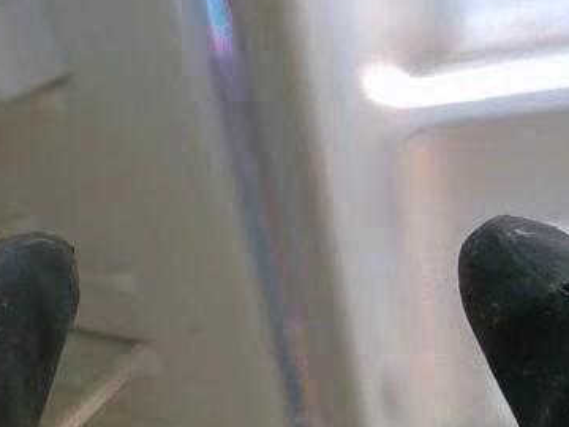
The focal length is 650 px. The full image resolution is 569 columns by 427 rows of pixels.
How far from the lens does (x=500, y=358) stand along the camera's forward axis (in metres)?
0.09

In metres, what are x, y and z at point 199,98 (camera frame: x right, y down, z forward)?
(-0.038, -0.051, 0.288)

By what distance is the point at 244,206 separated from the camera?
30.5cm

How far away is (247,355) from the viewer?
358 millimetres

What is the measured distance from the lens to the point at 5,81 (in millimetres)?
328

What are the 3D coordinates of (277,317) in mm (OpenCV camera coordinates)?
(-4, 54, 339)

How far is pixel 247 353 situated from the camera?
35.7 cm

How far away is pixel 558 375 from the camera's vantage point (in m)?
0.08

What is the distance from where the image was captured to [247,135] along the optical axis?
0.965 ft

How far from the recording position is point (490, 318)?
9.5 cm

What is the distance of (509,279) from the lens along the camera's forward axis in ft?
0.28

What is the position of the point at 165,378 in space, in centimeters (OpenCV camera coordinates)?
(-7.7, 10.6, 40.9)
